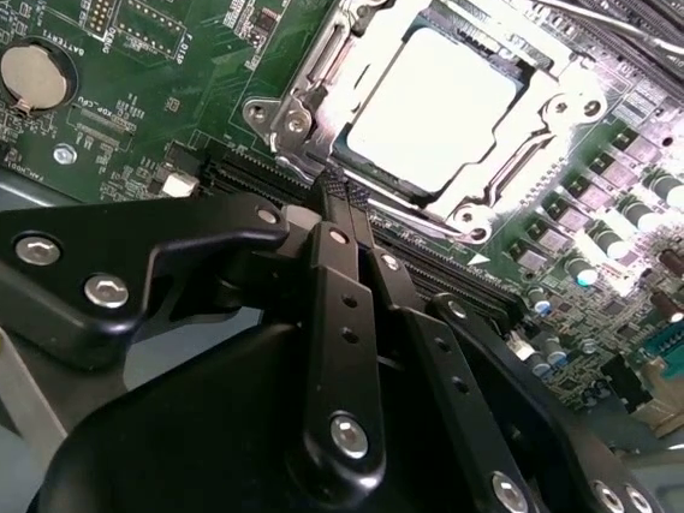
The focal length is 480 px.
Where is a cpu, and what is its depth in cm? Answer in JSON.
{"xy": [432, 100], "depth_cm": 14.6}
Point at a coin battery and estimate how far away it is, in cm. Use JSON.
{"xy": [36, 71], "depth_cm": 14.5}
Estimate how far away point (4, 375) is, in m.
0.07
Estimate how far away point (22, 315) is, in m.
0.07
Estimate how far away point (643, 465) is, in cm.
18.2
